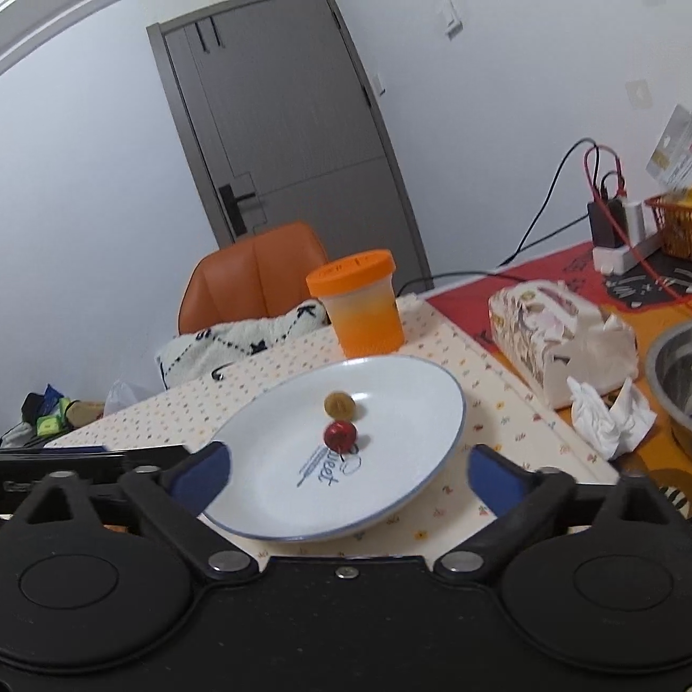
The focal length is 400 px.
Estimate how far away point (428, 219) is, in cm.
162.4
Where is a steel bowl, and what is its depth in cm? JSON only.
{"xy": [682, 378], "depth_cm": 19.9}
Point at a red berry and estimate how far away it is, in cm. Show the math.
Position in the image: (339, 436)
Edges: (332, 450), (349, 421)
Apparent size = sqrt((349 - 332)**2 + (450 - 421)**2) = 34 px
True size ~ 2.5 cm
Depth = focal length * true size / apparent size = 400 * 2.5 / 34 = 29.4 cm
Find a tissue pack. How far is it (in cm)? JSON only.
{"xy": [552, 335], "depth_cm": 25.5}
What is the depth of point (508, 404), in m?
0.28
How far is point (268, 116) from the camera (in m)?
1.50
